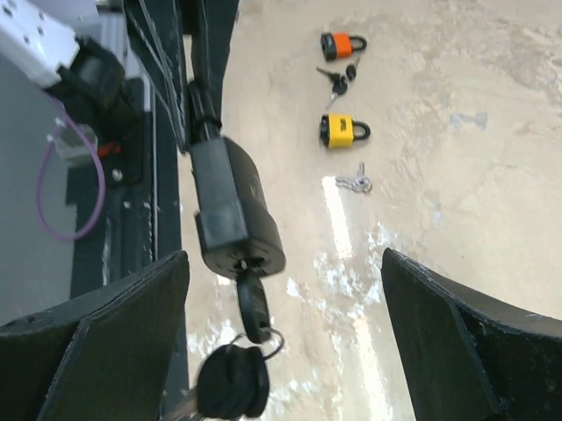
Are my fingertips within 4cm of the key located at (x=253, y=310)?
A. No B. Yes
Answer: B. Yes
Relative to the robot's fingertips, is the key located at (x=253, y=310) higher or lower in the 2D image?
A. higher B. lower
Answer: B. lower
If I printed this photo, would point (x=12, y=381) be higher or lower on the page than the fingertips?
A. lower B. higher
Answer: A. lower
